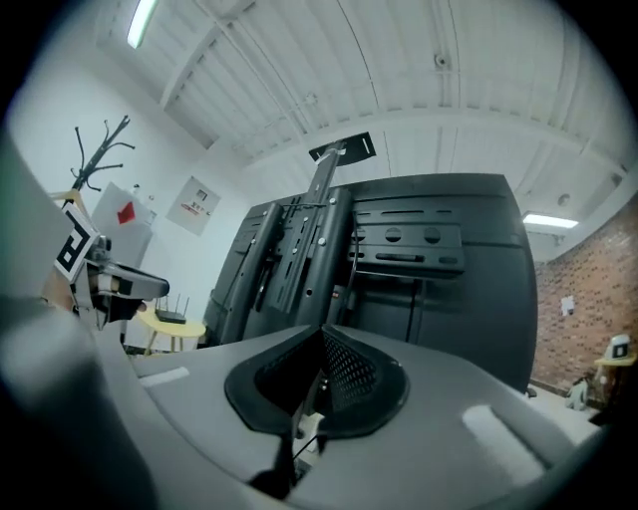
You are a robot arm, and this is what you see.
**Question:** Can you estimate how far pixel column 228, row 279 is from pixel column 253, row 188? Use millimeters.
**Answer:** 2098 millimeters

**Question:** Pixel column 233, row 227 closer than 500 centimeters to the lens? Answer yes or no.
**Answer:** yes

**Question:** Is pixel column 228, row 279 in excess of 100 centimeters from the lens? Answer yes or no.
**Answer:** no

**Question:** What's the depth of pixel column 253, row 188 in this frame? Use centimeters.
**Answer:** 221.3 centimeters

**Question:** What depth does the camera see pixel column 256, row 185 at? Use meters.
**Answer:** 2.265 meters

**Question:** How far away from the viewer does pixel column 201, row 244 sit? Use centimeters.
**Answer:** 160.0 centimeters

